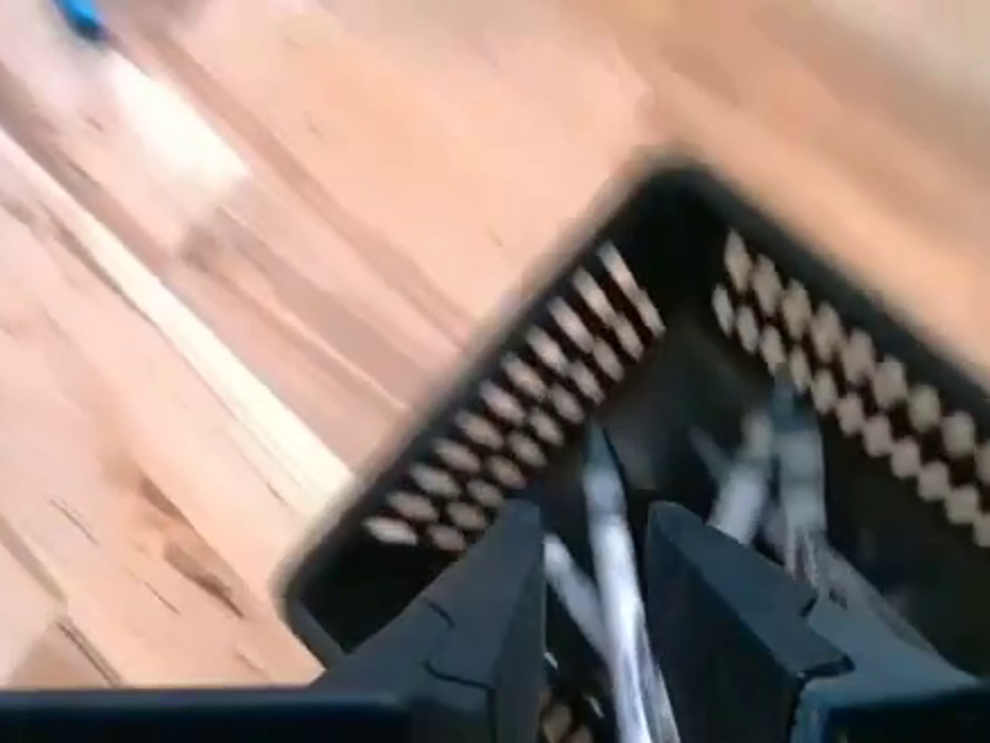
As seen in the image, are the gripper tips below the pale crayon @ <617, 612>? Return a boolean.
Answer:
False
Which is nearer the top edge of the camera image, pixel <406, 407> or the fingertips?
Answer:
Pixel <406, 407>
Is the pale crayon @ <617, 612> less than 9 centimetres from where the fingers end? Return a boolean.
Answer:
True
